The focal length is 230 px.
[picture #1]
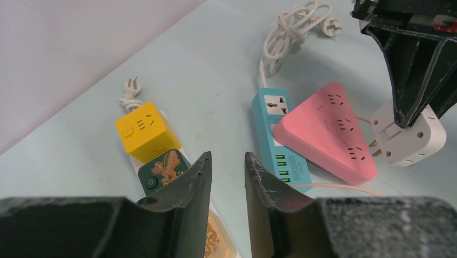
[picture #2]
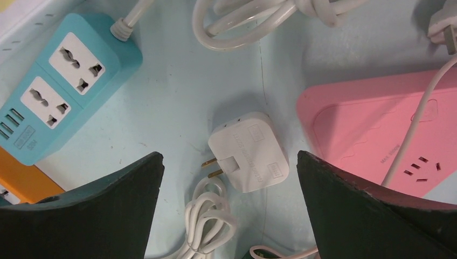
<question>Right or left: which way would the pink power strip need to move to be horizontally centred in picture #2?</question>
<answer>left</answer>
